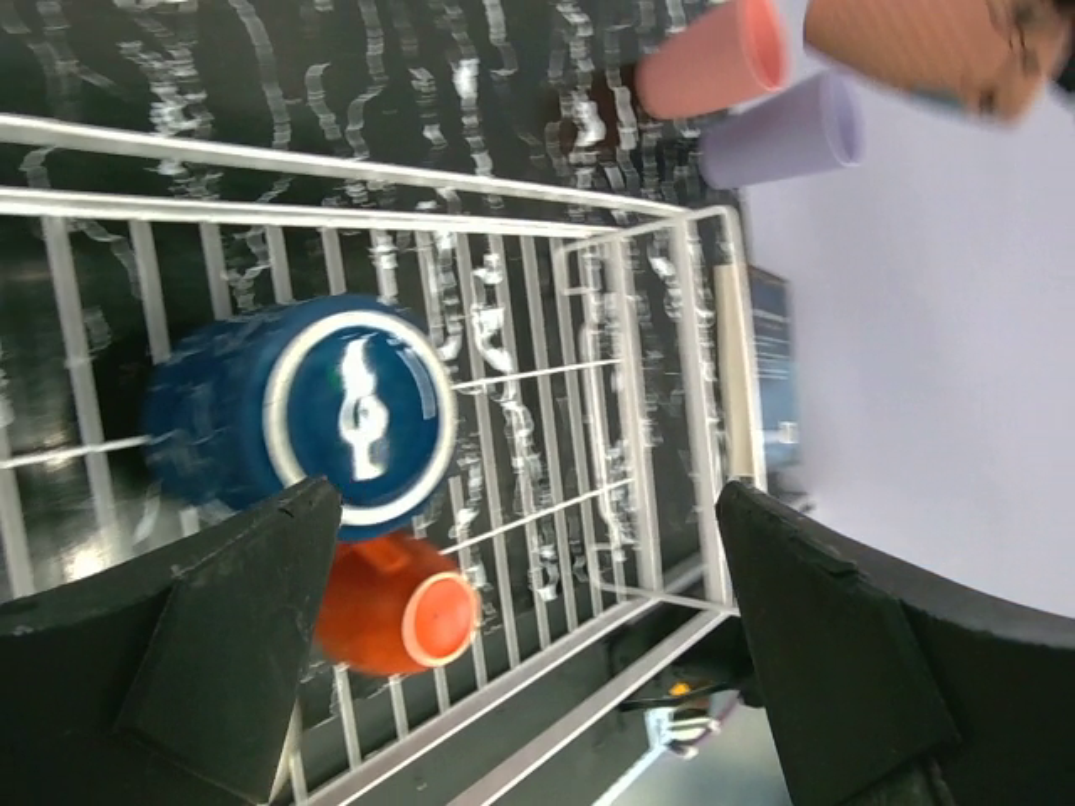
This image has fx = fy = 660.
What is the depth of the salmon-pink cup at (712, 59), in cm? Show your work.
True span ≈ 12.6 cm
Edges: (636, 87), (785, 33)
Span in pixels = √((785 - 636)² + (87 - 33)²) = 158 px
Distance = focal length × true span / span in pixels = 660 × 12.6 / 158 = 52.6 cm
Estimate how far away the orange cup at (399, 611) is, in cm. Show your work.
True span ≈ 5.7 cm
Edges: (383, 674), (419, 539)
Span in pixels = √((419 - 383)² + (674 - 539)²) = 140 px
Distance = focal length × true span / span in pixels = 660 × 5.7 / 140 = 26.9 cm
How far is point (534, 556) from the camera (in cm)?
45.1
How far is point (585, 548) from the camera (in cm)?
48.9
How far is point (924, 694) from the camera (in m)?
0.07
